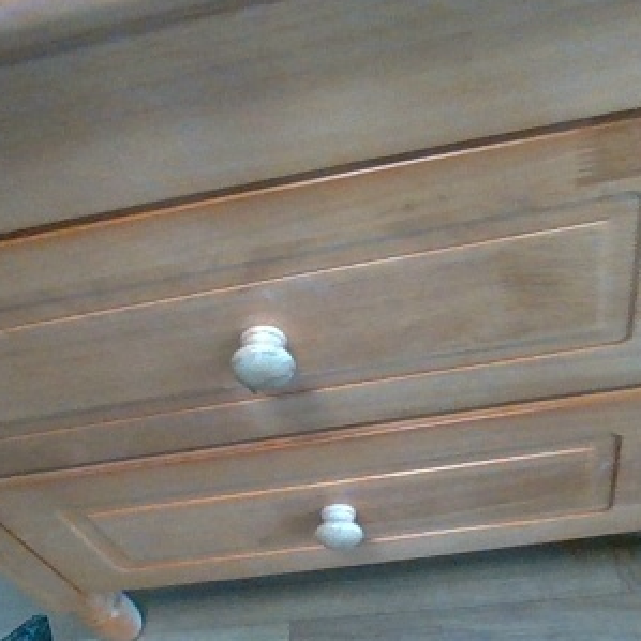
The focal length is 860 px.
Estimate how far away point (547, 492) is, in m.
0.446
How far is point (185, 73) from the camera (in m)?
0.234
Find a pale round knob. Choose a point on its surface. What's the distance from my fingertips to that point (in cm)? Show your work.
Where the fingertips would meet: at (385, 637), depth ≈ 10.0 cm
Pale round knob: at (262, 365), depth ≈ 32.1 cm
Ahead = object depth - fingertip depth = 32.1 - 10.0 = 22.1 cm
Right of the fingertips ≈ -2.9 cm
Down from the fingertips ≈ -5.3 cm
Straight-line distance = sqrt(ahead^2 + right^2 + down^2) = sqrt(22.1^2 + (-2.9)^2 + (-5.3)^2) = 22.9 cm
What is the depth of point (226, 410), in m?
0.376
